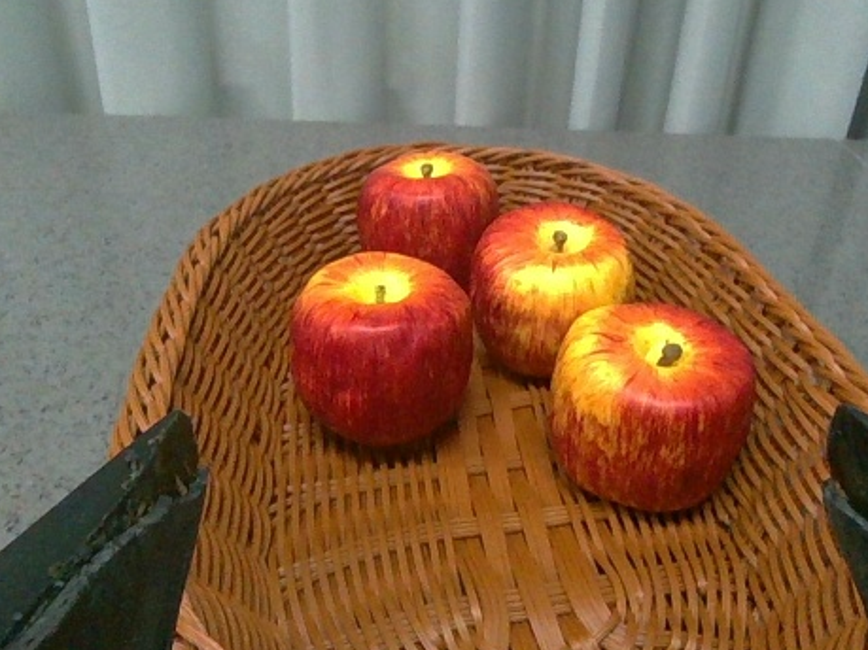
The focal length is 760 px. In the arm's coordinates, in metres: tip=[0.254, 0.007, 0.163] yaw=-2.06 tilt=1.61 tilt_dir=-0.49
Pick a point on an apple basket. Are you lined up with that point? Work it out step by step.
Apple basket: pixel (445, 569)
Spot straight below the gripper: below the image
Offset right in the image ≈ 0.001 m
Offset up in the image ≈ 0.091 m
Image right, in the arm's axes = (cos(yaw), sin(yaw)) = (cos(-2.06), sin(-2.06)) = (-0.470, -0.883)
Image up, in the arm's axes = (-sin(yaw), cos(yaw)) = (0.883, -0.470)
Move = offset right × image right + offset up × image up = 0.001 × (-0.470, -0.883) + 0.091 × (0.883, -0.470) = (0.080, -0.044) m
Goal = tip + move = (0.254, 0.007) + (0.080, -0.044) = (0.334, -0.037) m
Length of the move = √(0.080² + (-0.044)²) = 0.091 m
Lined up (within 0.02 m)? 0.091 ≥ 0.02, so no
